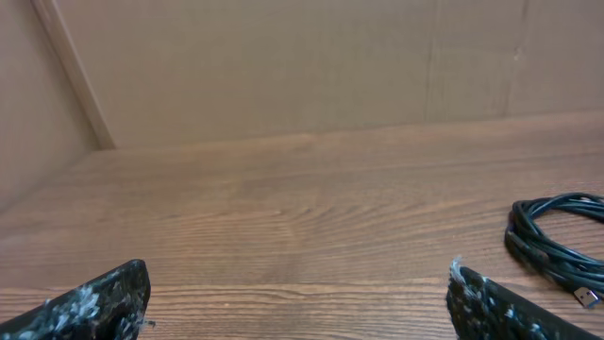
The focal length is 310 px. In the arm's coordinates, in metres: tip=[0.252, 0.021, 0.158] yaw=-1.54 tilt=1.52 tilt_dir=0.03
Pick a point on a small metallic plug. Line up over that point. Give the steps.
Small metallic plug: at (586, 296)
Where the gripper would land: below the image
Gap right in the image ≈ 0.212 m
Gap up in the image ≈ 0.098 m
Image right, in the arm's axes = (cos(yaw), sin(yaw)) = (cos(-1.54), sin(-1.54)) = (0.031, -1.000)
Image up, in the arm's axes = (-sin(yaw), cos(yaw)) = (1.000, 0.031)
Move = gap right · image right + gap up · image up = 0.212 · (0.031, -1.000) + 0.098 · (1.000, 0.031) = (0.105, -0.209) m
New position = tip + move = (0.252, 0.021) + (0.105, -0.209) = (0.357, -0.188) m
Distance to move = √(0.105² + (-0.209)²) = 0.234 m
Lined up before the move (within 0.02 m)? 0.234 ≥ 0.02, so no
